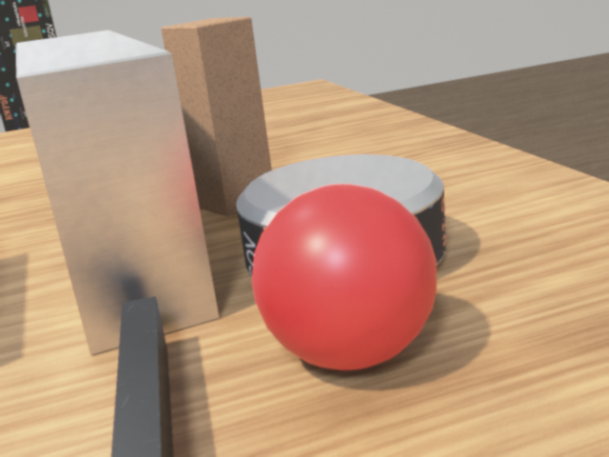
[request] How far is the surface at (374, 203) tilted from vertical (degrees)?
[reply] 66°
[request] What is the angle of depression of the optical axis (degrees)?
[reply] 21°
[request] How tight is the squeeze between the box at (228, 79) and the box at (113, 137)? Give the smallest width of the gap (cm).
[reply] 2.2 centimeters
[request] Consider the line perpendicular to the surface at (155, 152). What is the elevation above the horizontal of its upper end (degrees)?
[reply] 0°
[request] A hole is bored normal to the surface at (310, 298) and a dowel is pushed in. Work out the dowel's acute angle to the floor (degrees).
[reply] 13°
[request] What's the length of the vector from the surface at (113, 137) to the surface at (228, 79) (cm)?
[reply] 13.1 centimeters
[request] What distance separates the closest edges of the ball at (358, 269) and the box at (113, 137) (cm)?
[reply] 2.9 centimeters
